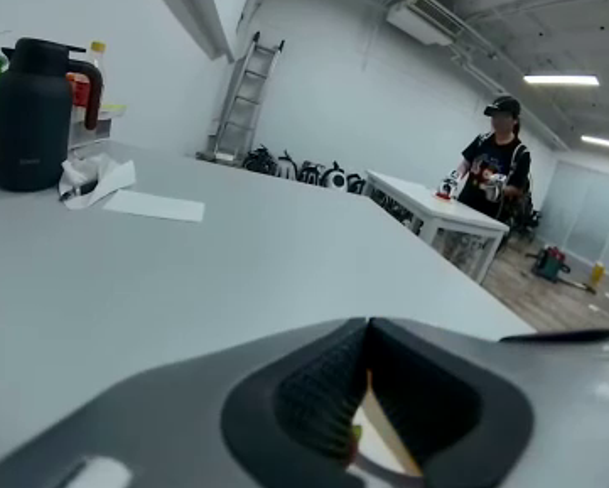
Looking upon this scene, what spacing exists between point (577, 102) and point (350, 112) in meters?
3.44

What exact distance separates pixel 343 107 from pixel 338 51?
1.775 ft

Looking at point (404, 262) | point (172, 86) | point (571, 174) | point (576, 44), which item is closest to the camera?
point (404, 262)

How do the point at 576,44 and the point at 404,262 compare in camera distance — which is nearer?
the point at 404,262

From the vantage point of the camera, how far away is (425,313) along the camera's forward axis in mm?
235

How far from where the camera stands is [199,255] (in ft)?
0.78

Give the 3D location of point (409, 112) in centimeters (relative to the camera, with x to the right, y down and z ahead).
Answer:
(108.8, -139.5, 231.0)

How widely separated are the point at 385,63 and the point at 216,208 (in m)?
2.59

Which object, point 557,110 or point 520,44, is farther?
point 557,110

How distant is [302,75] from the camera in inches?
77.93

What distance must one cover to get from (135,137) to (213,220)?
2.397 feet

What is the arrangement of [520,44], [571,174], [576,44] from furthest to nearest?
[571,174] → [520,44] → [576,44]

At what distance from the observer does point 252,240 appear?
290 millimetres

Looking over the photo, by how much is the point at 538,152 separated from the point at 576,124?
90.4 cm

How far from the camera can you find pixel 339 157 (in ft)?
7.82

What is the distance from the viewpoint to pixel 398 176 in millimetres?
2616

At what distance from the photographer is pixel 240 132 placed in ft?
6.97

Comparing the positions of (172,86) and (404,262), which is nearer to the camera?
(404,262)

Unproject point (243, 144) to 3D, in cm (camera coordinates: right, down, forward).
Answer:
(-56.3, -86.2, 216.9)

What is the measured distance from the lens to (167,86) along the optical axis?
0.89 meters

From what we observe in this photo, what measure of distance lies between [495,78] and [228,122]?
316.5 cm

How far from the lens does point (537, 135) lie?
2.63 metres

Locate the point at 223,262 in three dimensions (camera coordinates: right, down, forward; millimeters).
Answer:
(-74, 18, 240)
